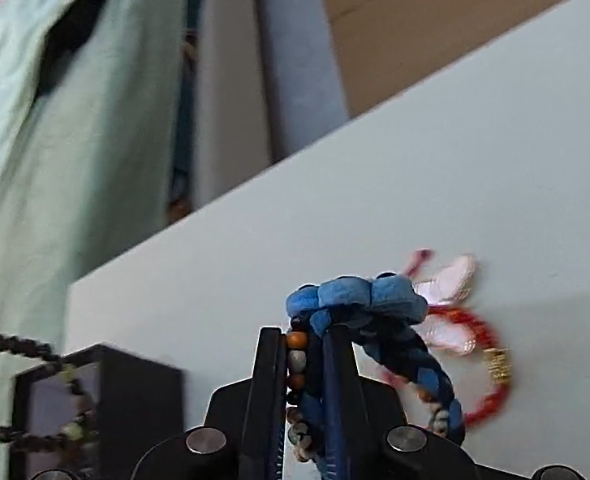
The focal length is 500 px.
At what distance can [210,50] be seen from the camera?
80.1 cm

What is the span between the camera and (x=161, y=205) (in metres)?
0.543

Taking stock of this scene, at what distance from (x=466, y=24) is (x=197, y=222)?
2.429 ft

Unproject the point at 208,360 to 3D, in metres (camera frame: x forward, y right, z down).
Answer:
(0.266, -0.047, 0.066)

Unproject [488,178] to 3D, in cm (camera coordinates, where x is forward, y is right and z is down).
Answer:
(20.6, 8.5, -2.6)

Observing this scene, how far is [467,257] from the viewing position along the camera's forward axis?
19.3cm

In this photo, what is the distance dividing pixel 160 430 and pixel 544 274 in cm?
19.7

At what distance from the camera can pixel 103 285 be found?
35.8 cm

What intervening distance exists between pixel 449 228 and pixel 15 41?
78.3 cm

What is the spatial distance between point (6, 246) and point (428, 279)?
520 millimetres

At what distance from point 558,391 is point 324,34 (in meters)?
1.046

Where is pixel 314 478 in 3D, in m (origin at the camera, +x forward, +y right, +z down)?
(0.202, 0.008, 0.105)

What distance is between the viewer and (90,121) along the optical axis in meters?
0.533

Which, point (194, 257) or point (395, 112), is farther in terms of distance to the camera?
point (194, 257)

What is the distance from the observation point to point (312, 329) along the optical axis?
12.4 cm

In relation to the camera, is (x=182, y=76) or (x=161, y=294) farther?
(x=182, y=76)

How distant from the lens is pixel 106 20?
0.662 metres

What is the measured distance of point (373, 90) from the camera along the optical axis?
2.959 feet

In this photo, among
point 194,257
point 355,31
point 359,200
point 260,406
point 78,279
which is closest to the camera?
point 260,406

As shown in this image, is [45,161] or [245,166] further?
[245,166]

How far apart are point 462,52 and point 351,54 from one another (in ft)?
0.837

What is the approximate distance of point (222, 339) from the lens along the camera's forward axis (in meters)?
0.266

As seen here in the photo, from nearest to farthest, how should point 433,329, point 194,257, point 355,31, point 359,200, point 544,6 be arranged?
1. point 433,329
2. point 359,200
3. point 194,257
4. point 544,6
5. point 355,31
